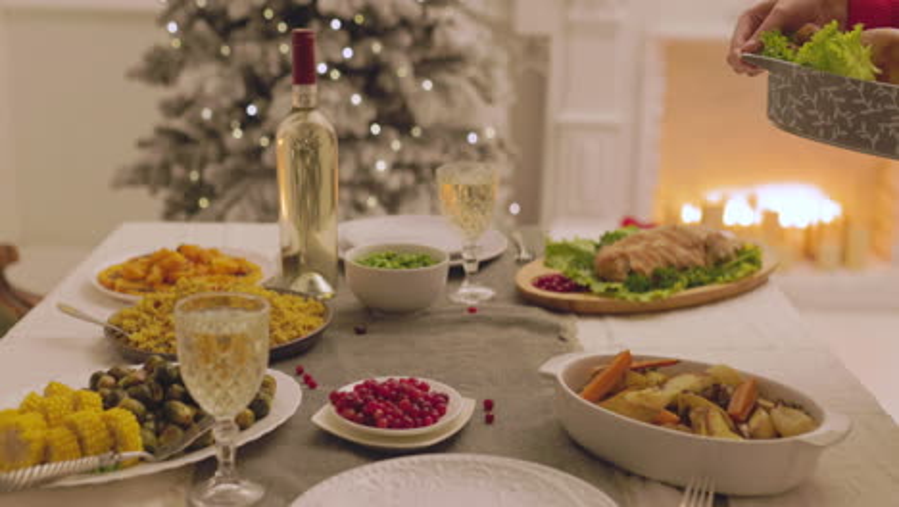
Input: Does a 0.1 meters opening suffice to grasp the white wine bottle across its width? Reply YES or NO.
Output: YES.
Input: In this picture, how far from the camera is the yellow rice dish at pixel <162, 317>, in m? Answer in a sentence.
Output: From the lens, the yellow rice dish at pixel <162, 317> is about 1.80 meters away.
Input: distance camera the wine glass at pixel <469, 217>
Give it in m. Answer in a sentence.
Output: From the viewpoint of this photo, the wine glass at pixel <469, 217> is 1.99 meters away.
